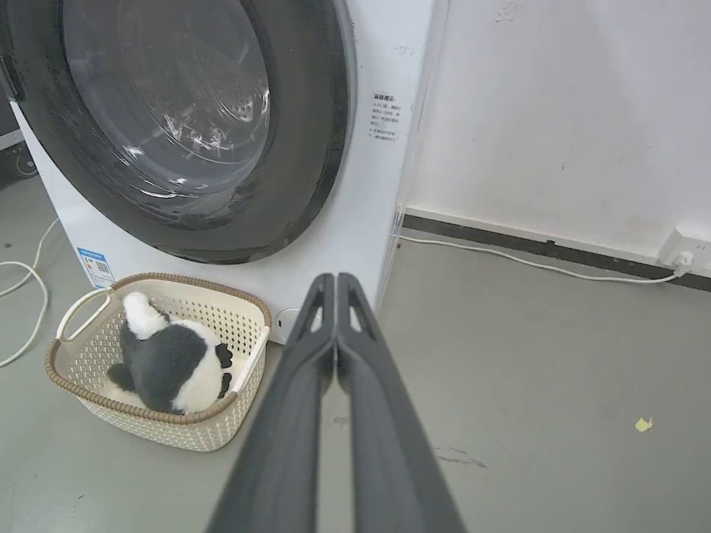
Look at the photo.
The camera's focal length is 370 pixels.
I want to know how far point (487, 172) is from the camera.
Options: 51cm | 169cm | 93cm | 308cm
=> 93cm
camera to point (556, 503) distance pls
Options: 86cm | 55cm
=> 55cm
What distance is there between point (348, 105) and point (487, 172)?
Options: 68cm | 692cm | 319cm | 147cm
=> 68cm
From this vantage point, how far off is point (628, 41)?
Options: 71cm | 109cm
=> 71cm
